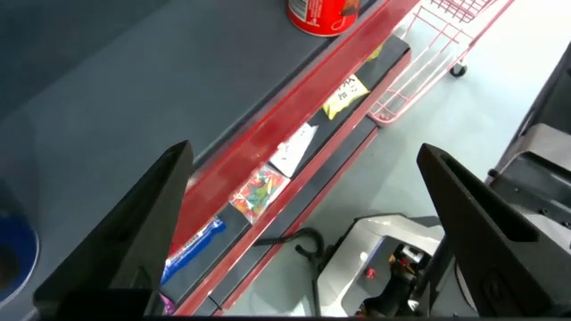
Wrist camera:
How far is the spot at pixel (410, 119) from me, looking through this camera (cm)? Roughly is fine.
131 cm

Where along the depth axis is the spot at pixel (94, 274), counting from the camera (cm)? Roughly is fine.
7 cm

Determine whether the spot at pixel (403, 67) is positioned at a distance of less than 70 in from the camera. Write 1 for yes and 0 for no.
1

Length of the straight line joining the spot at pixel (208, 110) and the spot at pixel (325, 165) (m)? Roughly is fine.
0.91 m

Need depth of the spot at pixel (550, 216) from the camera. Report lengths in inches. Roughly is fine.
14 in

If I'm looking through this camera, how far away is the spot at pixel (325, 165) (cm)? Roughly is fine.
112 cm

